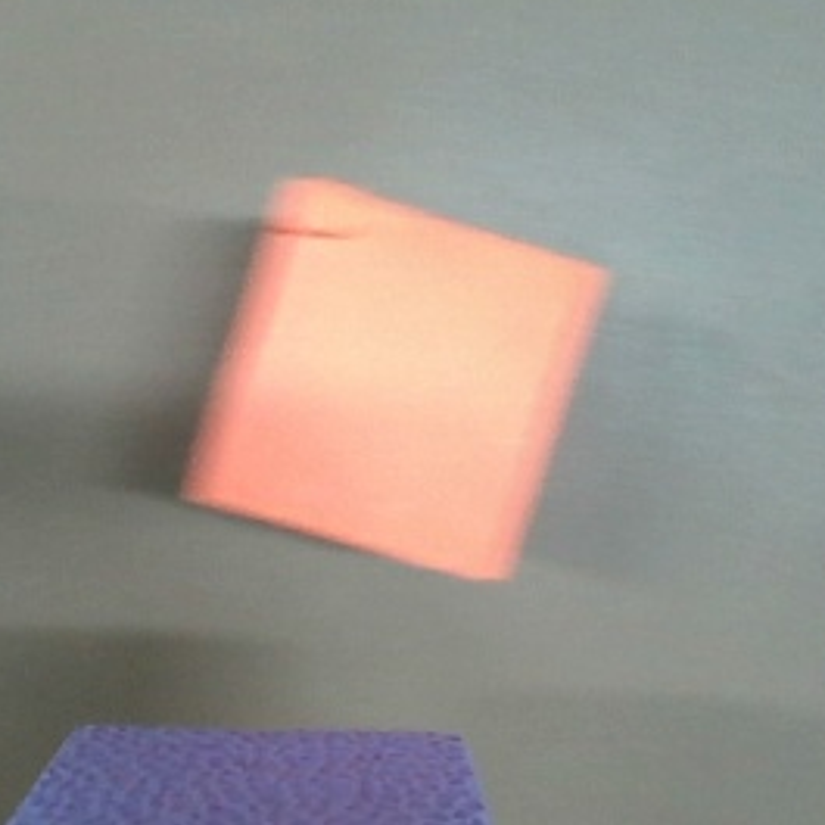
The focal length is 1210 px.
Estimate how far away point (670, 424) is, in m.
0.283
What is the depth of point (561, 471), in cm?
28.4
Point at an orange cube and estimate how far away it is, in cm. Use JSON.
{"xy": [409, 344], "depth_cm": 22.1}
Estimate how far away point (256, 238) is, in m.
0.275
